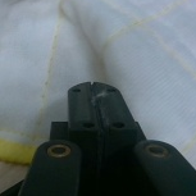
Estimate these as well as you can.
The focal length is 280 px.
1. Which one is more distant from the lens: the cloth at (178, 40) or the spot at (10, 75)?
The cloth at (178, 40)
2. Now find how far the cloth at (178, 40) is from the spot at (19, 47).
70 millimeters
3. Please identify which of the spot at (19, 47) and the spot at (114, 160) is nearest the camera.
The spot at (114, 160)
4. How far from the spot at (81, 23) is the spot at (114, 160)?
69 millimeters
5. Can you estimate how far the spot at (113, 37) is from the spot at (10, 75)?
44 millimeters
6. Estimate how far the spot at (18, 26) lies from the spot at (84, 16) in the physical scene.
29 millimeters
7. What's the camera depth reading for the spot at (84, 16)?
124 millimeters
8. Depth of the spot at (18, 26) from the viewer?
119 millimeters
